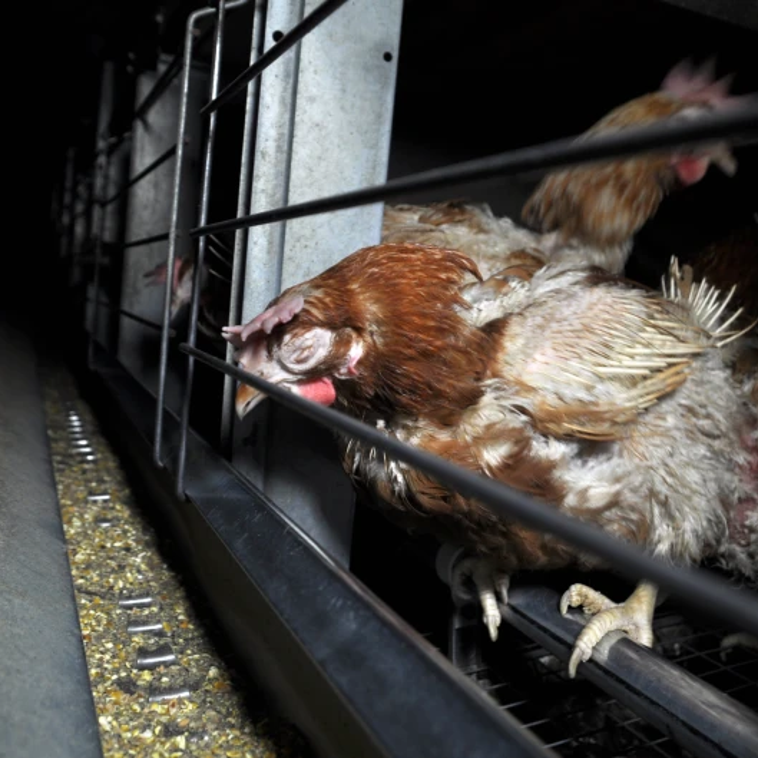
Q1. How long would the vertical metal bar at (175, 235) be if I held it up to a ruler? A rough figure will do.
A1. 32 cm.

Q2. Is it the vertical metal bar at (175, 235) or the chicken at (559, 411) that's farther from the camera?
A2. The vertical metal bar.

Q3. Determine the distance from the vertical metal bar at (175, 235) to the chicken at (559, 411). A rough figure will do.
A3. 30 cm.

